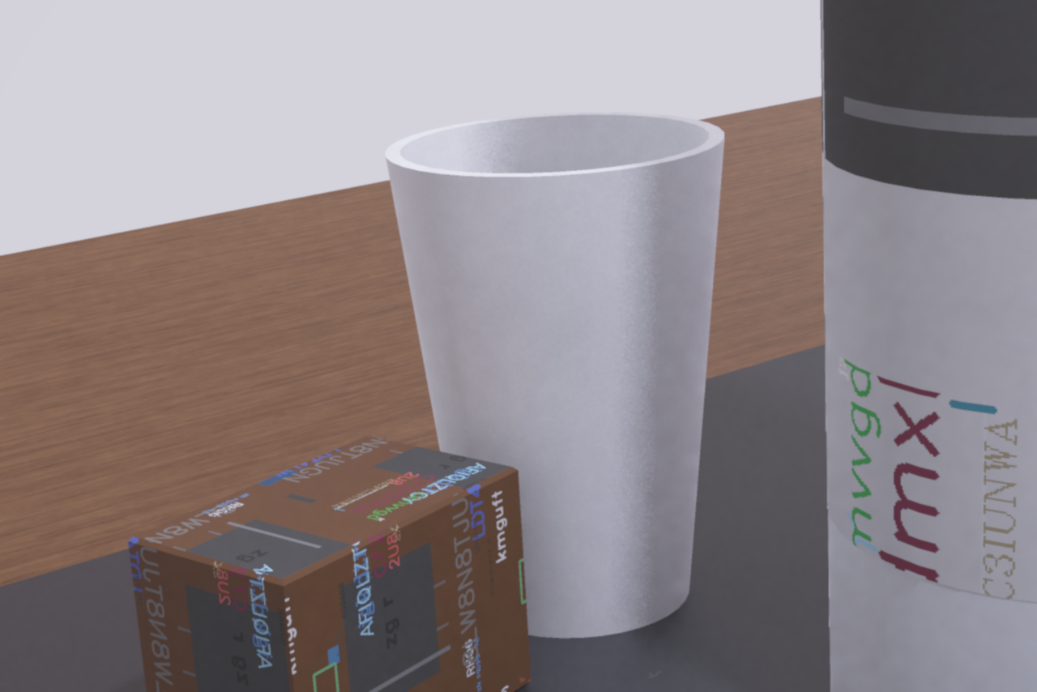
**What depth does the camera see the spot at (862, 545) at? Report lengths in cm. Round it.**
33 centimeters

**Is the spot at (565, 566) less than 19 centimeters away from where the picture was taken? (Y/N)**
N

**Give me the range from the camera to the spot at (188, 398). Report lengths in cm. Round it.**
351 centimeters

